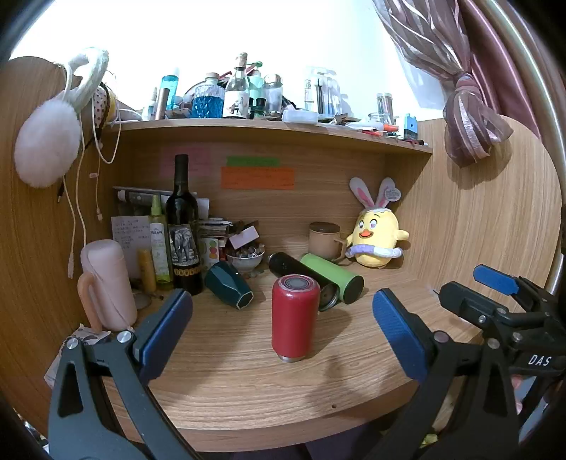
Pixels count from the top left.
**Give the 3D distance separating the spot at pixel <244, 283> and the red cylindrical metal cup @ <294, 317>.
a: 131 millimetres b: 187 millimetres**
b

**How far into the scene is the spot at pixel <299, 85>, counting from the camera?
a: 793 millimetres b: 389 millimetres c: 555 millimetres**
c

**What distance separates the spot at pixel <283, 208> from the camera?
a: 636 millimetres b: 1205 millimetres**
a

**Which object, the spot at pixel <387, 174> or the red cylindrical metal cup @ <294, 317>, has more distance to the camera?
a: the red cylindrical metal cup @ <294, 317> b: the spot at pixel <387, 174>**
b

**What's the camera-distance offset of the spot at pixel <244, 283> beyond the spot at pixel <221, 388>?
a: 192 millimetres b: 113 millimetres**
a

**Does the spot at pixel <319, 374> fall at a range of less than 400 millimetres from the camera?
a: No b: Yes**
b

**dist the spot at pixel <283, 208> to the spot at pixel <299, 85>?
a: 218 millimetres b: 388 millimetres c: 122 millimetres d: 692 millimetres**
b

**From this vantage point, how far off is the spot at pixel <431, 208>?
a: 483 millimetres b: 680 millimetres**
a

